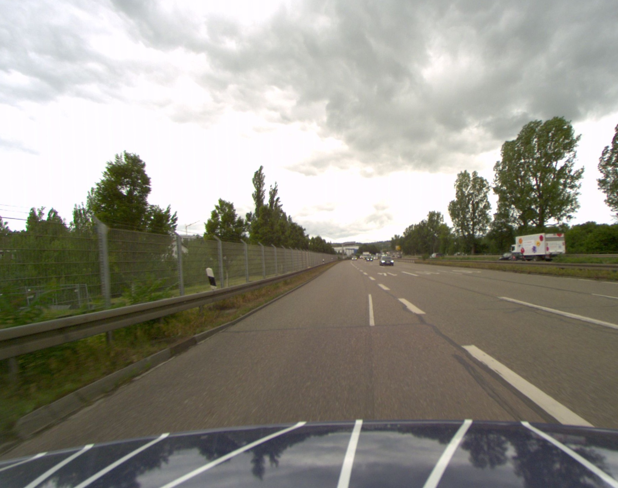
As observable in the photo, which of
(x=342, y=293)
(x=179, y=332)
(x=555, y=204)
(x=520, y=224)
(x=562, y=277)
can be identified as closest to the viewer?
(x=179, y=332)

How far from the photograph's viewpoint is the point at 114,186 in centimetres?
1105

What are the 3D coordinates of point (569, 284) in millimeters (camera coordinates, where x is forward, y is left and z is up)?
(12598, -11550, -1785)

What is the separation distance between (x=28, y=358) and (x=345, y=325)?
207 inches

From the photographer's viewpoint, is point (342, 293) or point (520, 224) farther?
point (520, 224)

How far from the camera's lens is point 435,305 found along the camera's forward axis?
9185 millimetres

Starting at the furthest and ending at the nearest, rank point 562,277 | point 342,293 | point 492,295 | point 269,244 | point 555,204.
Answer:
point 555,204 → point 269,244 → point 562,277 → point 342,293 → point 492,295

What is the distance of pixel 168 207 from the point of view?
4452 cm

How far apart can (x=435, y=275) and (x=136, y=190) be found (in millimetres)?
16644

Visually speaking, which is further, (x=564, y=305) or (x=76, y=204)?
(x=76, y=204)

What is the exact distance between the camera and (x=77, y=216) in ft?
129

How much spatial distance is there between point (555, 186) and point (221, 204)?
56.1m

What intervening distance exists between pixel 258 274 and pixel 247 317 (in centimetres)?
631

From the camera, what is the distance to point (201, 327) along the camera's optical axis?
775cm

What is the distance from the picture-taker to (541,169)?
47.6 metres

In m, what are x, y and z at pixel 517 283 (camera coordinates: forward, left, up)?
(14.08, -10.03, -1.88)

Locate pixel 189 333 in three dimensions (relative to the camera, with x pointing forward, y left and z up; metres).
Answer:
(7.28, 2.46, -1.93)

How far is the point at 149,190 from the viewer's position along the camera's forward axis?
12161mm

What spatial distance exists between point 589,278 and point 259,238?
71.7 feet

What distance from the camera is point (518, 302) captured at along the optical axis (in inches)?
348

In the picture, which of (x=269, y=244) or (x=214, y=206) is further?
(x=269, y=244)

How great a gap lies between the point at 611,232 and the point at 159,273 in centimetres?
5555

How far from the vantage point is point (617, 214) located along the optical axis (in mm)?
35995
